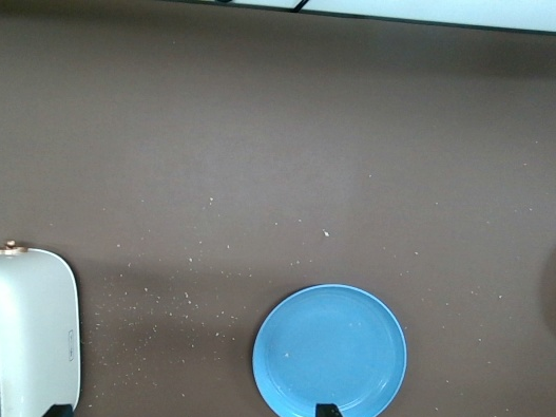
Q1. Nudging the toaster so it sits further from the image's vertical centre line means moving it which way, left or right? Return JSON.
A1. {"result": "left"}

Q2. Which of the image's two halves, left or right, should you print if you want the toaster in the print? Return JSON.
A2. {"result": "left"}

